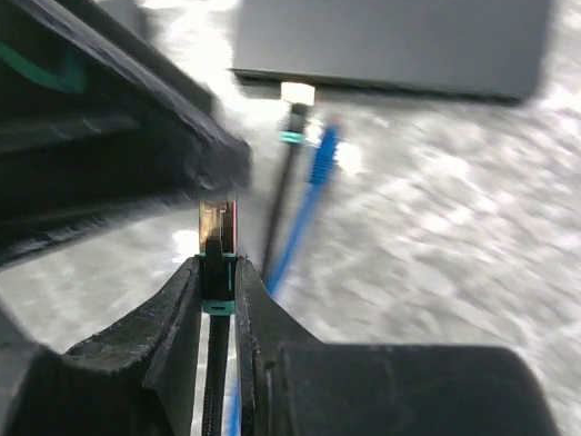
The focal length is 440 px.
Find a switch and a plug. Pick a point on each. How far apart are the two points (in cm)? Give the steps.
Switch: at (392, 18), depth ≈ 22.5 cm
Plug: at (217, 221), depth ≈ 13.9 cm
Gap in the image plane ≈ 13.6 cm
Depth gap = 22.5 − 13.9 = 8.6 cm
Straight-line distance = √(gap in the image plane² + depth gap²) = √(13.6² + 8.6²) = 16.1 cm
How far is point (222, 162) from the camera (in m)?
0.111
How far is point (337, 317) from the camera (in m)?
0.246
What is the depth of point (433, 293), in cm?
23.4
